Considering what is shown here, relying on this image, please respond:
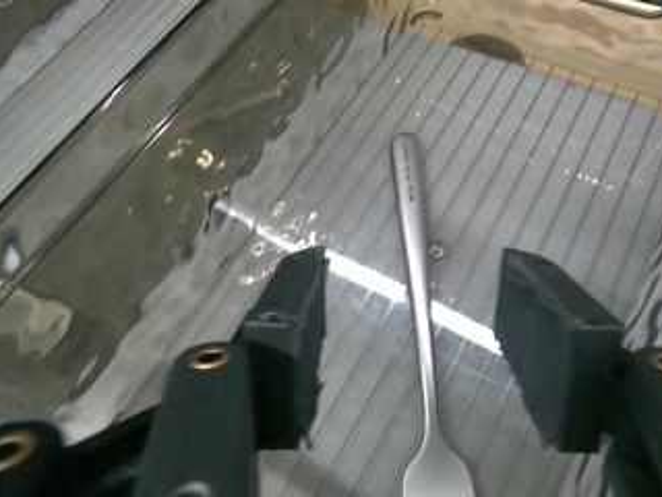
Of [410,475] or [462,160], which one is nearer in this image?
[410,475]

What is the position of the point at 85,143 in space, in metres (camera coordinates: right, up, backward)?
(-0.070, 0.030, -0.135)

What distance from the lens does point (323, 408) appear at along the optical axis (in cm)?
16.2

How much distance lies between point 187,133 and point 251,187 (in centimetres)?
3.7

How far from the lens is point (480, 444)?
0.149 m

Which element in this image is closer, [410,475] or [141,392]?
[410,475]

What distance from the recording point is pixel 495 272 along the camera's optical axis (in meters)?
0.173

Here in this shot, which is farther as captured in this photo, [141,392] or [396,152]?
[396,152]

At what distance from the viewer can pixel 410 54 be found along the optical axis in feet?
0.749

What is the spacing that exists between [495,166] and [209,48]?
123mm

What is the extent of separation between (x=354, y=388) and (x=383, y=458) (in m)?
0.025

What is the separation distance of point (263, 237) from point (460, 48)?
140mm

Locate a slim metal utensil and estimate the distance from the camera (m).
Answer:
(406, 197), 0.193 m

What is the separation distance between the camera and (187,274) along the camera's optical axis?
176 millimetres

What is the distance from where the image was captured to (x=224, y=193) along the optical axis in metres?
0.177

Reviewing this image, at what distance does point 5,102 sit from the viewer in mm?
258

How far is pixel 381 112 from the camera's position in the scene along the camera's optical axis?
0.706 ft

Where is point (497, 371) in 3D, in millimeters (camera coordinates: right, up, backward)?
(60, -44, -157)
